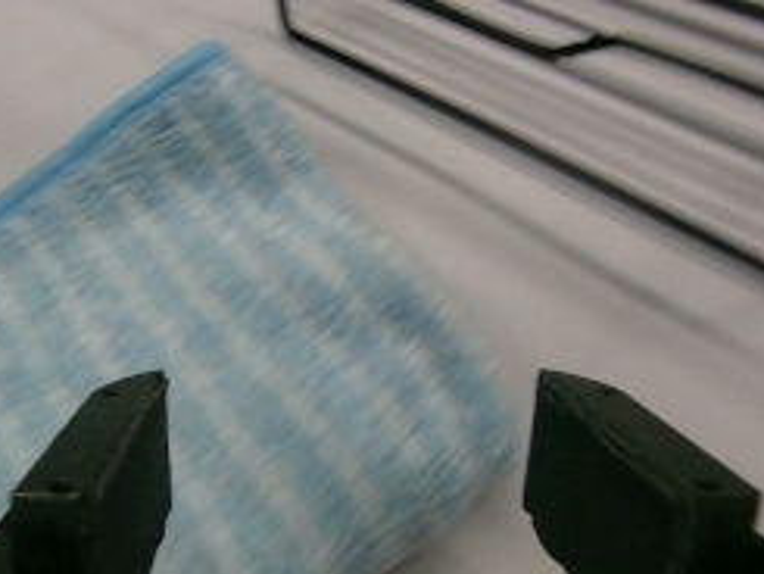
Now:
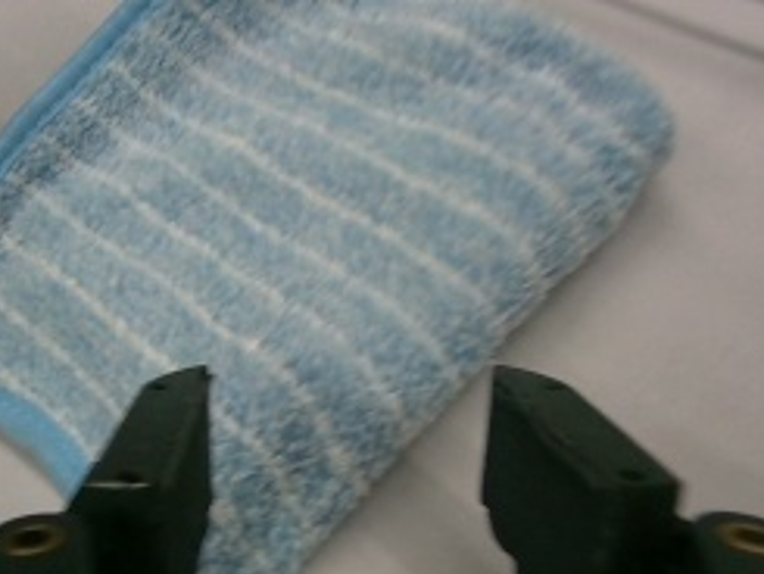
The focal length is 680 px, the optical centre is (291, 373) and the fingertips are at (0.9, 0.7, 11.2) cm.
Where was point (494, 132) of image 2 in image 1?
[336, 408]
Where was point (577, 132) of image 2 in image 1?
[422, 424]
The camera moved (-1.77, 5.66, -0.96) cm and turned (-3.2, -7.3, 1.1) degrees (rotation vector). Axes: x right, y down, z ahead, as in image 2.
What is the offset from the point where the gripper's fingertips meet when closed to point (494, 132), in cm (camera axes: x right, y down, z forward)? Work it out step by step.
Same point in image 1: (336, 408)
Lens distortion: small
Without the rotation = (336, 408) rotated by (3.2, 7.3, -1.1) degrees = (424, 368)
Parallax in y = 368 - 132 = 236 px
Pixels from centre = 368 - 373 = -5 px
Depth = (focal length · move down - pixels from centre · move ahead) / parallax = (680 · 5.66 - (-5) · (-0.96)) / 236 = (3848.8 - 4.8) / 236 = 3844 / 236 = 16.3 cm
Right of the camera = (x - centre x) · depth / focal length = (494 - 291) · 16.3 / 680 = 4.9 cm
Down from the camera = (y - centre y) · depth / focal length = (132 - 373) · 16.3 / 680 = -5.8 cm
From the fingertips = (right, down, depth) - fingertips = (4.9, -5.8, 16.3) - (0.9, 0.7, 11.2) = (4.0, -6.5, 5.1) cm
Would the fingertips close on that exact spot? no
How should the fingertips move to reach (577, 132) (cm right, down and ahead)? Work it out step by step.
Same point in image 1: (422, 424)
Lens distortion: small
Without the rotation = (422, 424) rotated by (3.2, 7.3, -1.1) degrees = (515, 384)
Parallax in y = 384 - 132 = 252 px
Pixels from centre = 384 - 373 = 11 px
Depth = (focal length · move down - pixels from centre · move ahead) / parallax = (680 · 5.66 - 11 · (-0.96)) / 252 = (3848.8 - (-10.56)) / 252 = 3859.36 / 252 = 15.3 cm
Right of the camera = (x - centre x) · depth / focal length = (577 - 291) · 15.3 / 680 = 6.4 cm
Down from the camera = (y - centre y) · depth / focal length = (132 - 373) · 15.3 / 680 = -5.4 cm
From the fingertips = (right, down, depth) - fingertips = (6.4, -5.4, 15.3) - (0.9, 0.7, 11.2) = (5.5, -6.1, 4.1) cm
Would the fingertips close on that exact spot? no
